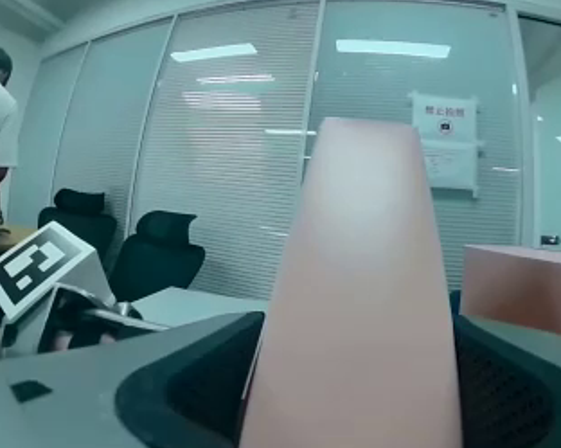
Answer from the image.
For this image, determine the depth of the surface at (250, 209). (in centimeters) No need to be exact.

142

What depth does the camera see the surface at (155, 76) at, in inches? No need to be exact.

66

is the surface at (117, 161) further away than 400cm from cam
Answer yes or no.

no

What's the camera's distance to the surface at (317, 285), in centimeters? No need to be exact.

9

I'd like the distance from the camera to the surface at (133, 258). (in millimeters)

1325

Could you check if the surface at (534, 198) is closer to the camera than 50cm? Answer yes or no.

no

